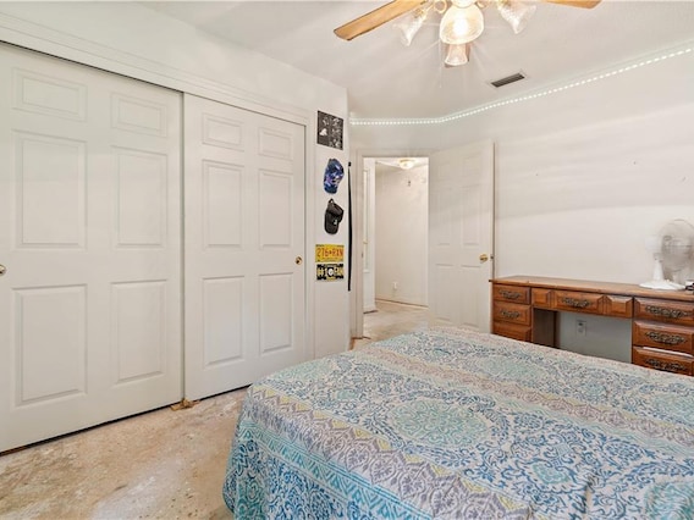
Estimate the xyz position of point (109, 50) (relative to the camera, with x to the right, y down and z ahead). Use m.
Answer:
(-1.33, -1.17, 2.04)

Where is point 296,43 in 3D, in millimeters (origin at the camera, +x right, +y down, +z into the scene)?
(-352, -1516, 2531)

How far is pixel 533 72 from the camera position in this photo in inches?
114

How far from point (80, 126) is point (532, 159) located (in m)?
3.39

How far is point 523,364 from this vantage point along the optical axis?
1344 mm

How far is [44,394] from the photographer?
191 cm

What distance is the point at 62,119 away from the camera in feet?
6.34

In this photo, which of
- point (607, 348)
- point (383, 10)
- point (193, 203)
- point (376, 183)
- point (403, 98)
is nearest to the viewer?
point (383, 10)

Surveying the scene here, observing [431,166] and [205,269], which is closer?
[205,269]

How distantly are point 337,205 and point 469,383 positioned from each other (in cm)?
224

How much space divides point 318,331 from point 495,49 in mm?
2542

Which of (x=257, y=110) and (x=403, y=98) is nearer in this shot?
(x=257, y=110)

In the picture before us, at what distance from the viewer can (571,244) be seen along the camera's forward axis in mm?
3020

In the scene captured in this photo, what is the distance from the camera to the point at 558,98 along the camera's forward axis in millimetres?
3070

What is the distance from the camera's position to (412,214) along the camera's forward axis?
20.2ft

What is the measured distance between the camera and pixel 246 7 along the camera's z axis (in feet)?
7.12

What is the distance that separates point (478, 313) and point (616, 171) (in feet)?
5.28

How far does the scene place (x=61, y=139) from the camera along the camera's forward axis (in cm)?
193

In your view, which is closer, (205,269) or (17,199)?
(17,199)

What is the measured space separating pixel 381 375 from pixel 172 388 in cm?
172

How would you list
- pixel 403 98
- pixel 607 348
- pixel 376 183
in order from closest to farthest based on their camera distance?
pixel 607 348 < pixel 403 98 < pixel 376 183

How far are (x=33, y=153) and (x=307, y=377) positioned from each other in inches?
72.6

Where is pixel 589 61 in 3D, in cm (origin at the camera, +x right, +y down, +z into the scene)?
(185, -151, 272)
